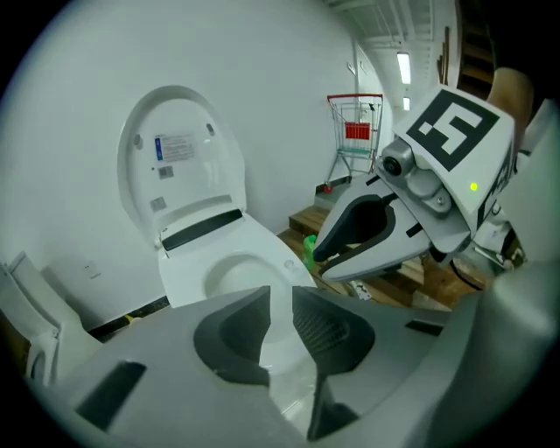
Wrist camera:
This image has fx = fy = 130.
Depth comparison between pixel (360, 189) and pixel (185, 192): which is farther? Pixel (185, 192)
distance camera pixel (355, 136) Approximately 101.2 cm
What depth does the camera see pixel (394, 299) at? Approximately 53.0 cm
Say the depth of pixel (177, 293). Approximately 29.2 cm
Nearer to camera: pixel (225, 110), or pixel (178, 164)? Pixel (178, 164)
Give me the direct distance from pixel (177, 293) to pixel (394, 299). Approximately 96.9 cm
